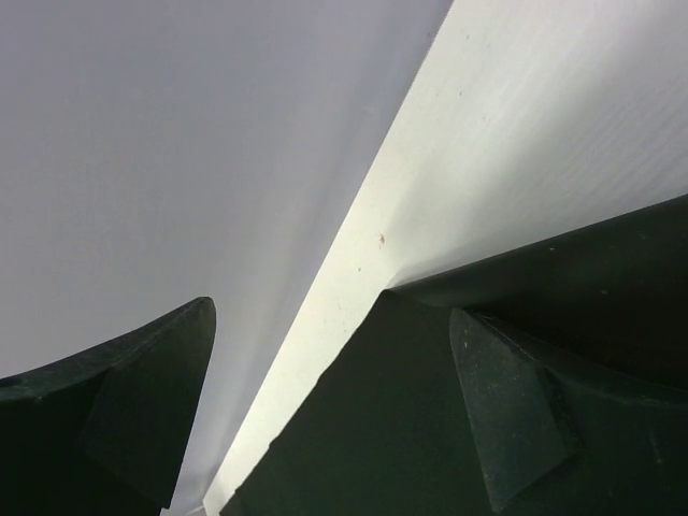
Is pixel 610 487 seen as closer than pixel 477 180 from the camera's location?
Yes

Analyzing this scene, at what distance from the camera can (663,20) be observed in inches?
3.49

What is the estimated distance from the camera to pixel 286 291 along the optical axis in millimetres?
277

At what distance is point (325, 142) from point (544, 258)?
10.9 centimetres

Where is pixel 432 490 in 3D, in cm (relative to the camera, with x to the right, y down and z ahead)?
(4.0, 10.3, 18.4)

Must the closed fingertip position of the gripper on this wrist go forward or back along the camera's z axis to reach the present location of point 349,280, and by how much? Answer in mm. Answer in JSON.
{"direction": "forward", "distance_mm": 65}

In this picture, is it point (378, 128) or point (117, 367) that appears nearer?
point (117, 367)

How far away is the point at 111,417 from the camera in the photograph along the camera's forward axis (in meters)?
0.082

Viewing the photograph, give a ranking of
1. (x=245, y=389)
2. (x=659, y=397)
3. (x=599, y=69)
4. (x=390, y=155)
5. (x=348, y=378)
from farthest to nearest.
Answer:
1. (x=245, y=389)
2. (x=348, y=378)
3. (x=390, y=155)
4. (x=599, y=69)
5. (x=659, y=397)

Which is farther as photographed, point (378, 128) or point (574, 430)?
point (378, 128)

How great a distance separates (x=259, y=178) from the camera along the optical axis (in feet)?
0.641

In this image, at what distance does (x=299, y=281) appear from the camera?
0.861ft

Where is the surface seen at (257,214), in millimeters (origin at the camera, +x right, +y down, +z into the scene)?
(-42, -21, 212)

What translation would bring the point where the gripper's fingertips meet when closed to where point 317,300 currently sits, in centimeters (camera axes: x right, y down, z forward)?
(-1.1, 0.7, 10.1)

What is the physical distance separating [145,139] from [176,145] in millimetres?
12

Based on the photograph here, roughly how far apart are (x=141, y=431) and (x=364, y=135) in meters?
0.140

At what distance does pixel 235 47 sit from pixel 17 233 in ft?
0.385

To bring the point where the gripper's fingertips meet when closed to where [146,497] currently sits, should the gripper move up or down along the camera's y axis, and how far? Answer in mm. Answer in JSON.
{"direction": "down", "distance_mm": 37}

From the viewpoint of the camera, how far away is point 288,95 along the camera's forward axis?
168mm

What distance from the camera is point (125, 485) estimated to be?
0.088 meters

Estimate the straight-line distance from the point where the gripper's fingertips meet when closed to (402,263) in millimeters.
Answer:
41

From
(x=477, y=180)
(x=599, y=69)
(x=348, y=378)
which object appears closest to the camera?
(x=599, y=69)

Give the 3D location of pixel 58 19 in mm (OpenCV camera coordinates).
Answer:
(-84, -70, 124)

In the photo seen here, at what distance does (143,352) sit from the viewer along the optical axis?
0.095 meters

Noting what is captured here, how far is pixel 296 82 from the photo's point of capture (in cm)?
16.5

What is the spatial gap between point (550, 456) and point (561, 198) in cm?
6.6

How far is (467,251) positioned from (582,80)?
61mm
